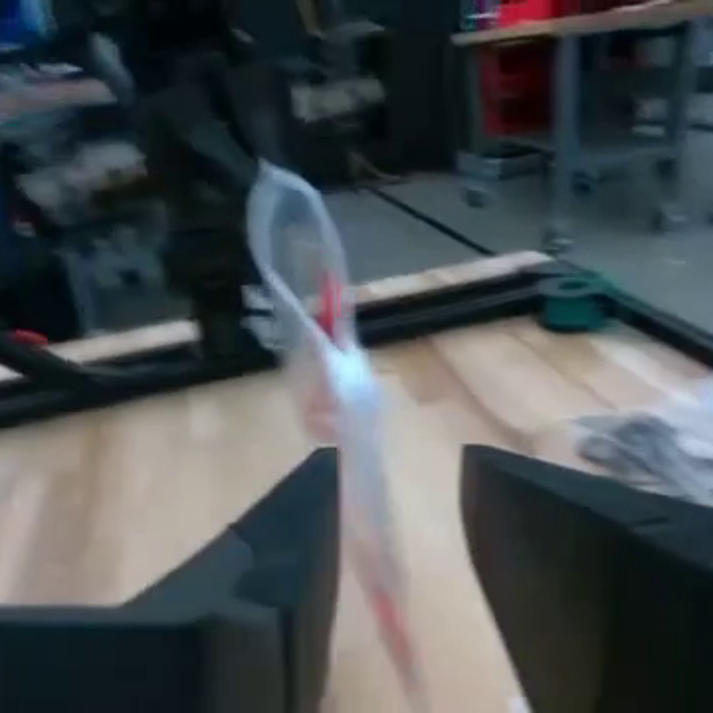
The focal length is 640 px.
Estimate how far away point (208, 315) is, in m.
0.575
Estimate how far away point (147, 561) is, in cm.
38.8
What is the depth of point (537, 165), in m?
4.173
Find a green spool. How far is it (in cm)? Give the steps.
Location: (577, 300)
Opposite edges: (545, 302), (609, 302)
Span in pixels = 609 − 545 = 64 px
Actual span ≈ 5.8 cm
Distance from the camera = focal length × actual span / span in pixels = 640 × 5.8 / 64 = 58.0 cm
